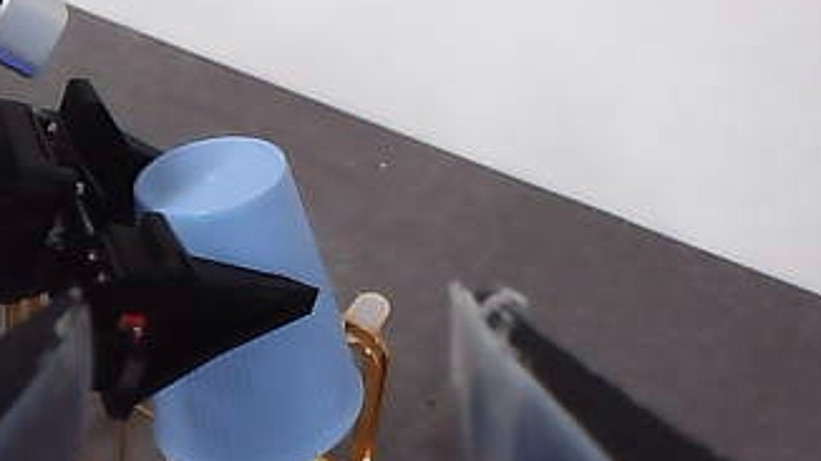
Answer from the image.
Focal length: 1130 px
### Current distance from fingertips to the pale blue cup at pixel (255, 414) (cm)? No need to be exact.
28 cm.

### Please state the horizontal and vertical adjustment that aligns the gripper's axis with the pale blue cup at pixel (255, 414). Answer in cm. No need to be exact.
Left by 1 cm, down by 17 cm.

